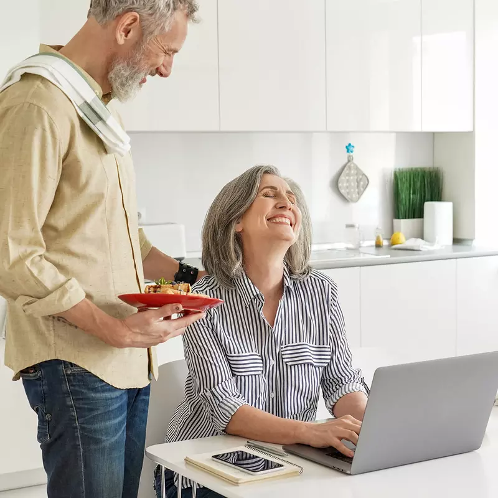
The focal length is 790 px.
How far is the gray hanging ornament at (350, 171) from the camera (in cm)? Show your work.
Edge pixels: (354, 146), (341, 195)
Physical size ≈ 28.9 cm
Apparent size = √((354 - 341)² + (195 - 146)²) = 51 px
Distance from the camera = focal length × physical size / apparent size = 790 × 28.9 / 51 = 447.7 cm
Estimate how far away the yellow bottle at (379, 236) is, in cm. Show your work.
Edge pixels: (378, 227), (378, 247)
Physical size ≈ 11.7 cm
Apparent size = 247 - 227 = 20 px
Distance from the camera = focal length × physical size / apparent size = 790 × 11.7 / 20 = 462.1 cm
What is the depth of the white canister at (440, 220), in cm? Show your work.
Edge pixels: (438, 201), (438, 244)
Physical size ≈ 24.7 cm
Apparent size = 244 - 201 = 43 px
Distance from the camera = focal length × physical size / apparent size = 790 × 24.7 / 43 = 453.8 cm
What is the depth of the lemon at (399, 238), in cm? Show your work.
Edge pixels: (390, 240), (405, 240)
Physical size ≈ 8.8 cm
Apparent size = 405 - 390 = 15 px
Distance from the camera = focal length × physical size / apparent size = 790 × 8.8 / 15 = 463.5 cm
